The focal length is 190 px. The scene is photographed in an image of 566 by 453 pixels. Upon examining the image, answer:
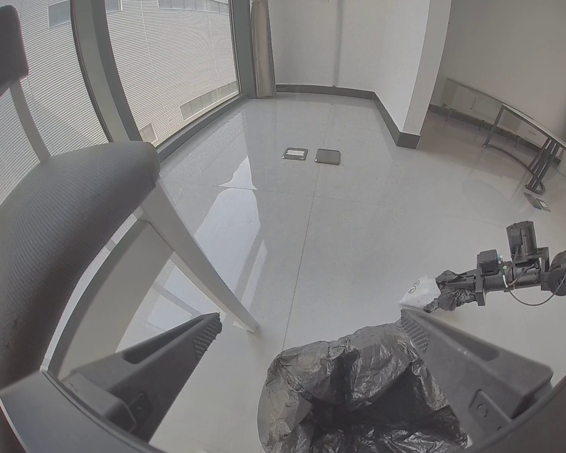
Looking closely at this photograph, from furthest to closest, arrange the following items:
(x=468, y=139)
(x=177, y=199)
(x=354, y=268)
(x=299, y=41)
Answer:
(x=299, y=41) → (x=468, y=139) → (x=177, y=199) → (x=354, y=268)

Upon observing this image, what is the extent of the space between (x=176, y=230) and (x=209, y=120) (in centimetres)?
150.3

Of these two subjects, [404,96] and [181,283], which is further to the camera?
[404,96]

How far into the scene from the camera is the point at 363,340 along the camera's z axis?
0.201 meters

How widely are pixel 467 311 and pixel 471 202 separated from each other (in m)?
0.580

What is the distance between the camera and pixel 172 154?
1.075 metres

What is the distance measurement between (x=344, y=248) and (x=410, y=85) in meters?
1.028

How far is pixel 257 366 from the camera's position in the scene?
1.263ft

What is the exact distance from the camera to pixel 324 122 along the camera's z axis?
124.2 centimetres

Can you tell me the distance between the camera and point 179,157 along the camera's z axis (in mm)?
1027

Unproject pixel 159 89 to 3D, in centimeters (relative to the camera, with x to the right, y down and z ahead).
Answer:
(-76.9, -81.4, 91.3)

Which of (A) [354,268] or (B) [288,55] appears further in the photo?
(B) [288,55]

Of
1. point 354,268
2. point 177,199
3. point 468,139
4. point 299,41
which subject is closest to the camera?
point 354,268

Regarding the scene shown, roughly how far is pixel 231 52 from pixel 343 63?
45.46 inches

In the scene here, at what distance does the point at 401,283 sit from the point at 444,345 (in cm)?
51.6

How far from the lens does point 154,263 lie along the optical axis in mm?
143

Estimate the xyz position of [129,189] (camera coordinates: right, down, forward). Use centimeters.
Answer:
(-8.7, -2.0, 9.3)

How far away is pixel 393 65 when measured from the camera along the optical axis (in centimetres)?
103.3

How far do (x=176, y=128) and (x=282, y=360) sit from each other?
56.42 inches

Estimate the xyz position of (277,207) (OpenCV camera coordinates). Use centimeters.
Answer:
(-2.1, -7.0, 71.0)

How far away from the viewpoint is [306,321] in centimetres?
44.5

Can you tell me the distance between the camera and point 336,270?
528mm
